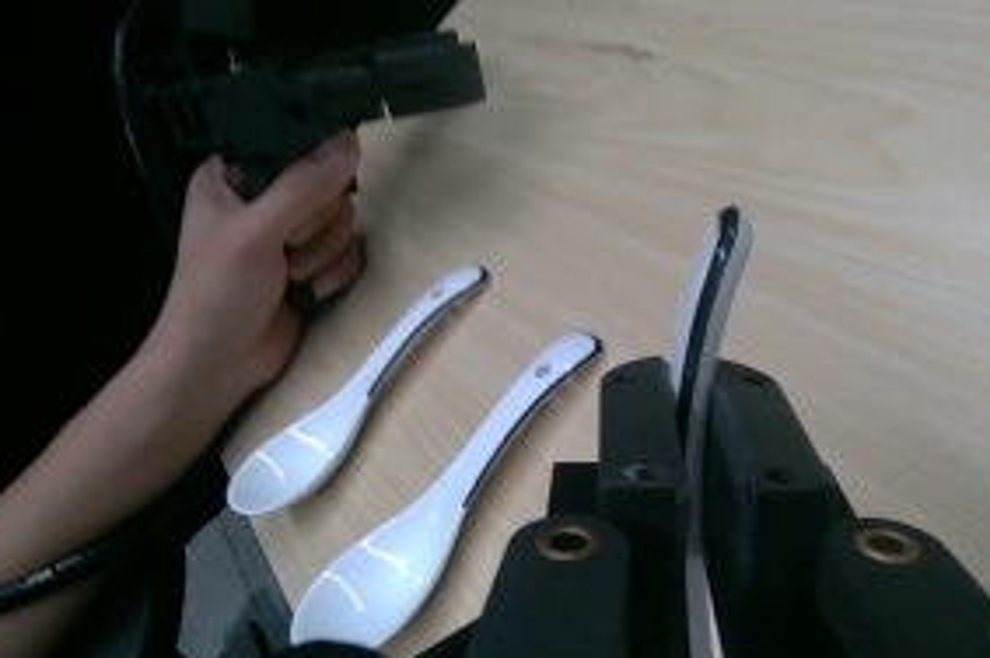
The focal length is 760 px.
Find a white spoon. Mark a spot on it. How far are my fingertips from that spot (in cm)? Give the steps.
Where the fingertips would meet: at (664, 408), depth ≈ 11.2 cm
White spoon: at (288, 467), depth ≈ 29.7 cm
Forward = object depth − fingertip depth = 29.7 − 11.2 = 18.5 cm
Right of the fingertips ≈ -13.2 cm
Down from the fingertips ≈ 3.4 cm
Distance = √(forward² + right² + down²) = √(18.5² + (-13.2)² + 3.4²) = 23.0 cm
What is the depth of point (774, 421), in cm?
8.7
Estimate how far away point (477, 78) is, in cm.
30.3
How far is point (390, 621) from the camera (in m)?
0.229
